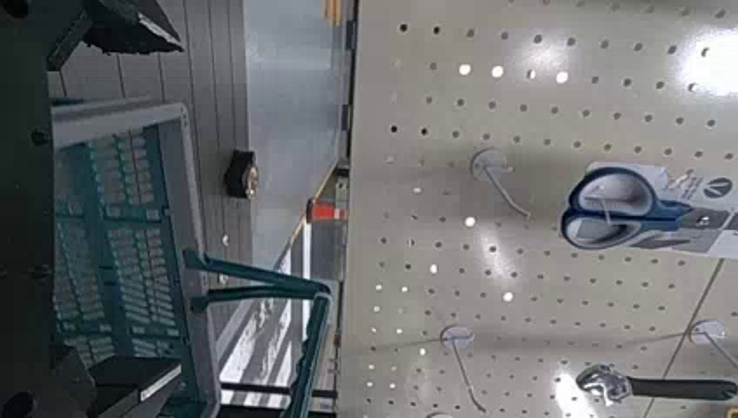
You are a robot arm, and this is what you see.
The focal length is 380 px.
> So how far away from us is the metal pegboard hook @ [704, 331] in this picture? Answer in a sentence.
The distance from the camera to the metal pegboard hook @ [704, 331] comes out to 0.427 m.
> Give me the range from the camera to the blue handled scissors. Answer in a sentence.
The blue handled scissors are at a depth of 0.286 m.
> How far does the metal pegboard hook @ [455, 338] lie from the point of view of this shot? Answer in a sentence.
The metal pegboard hook @ [455, 338] lies at roughly 0.441 m from the camera.
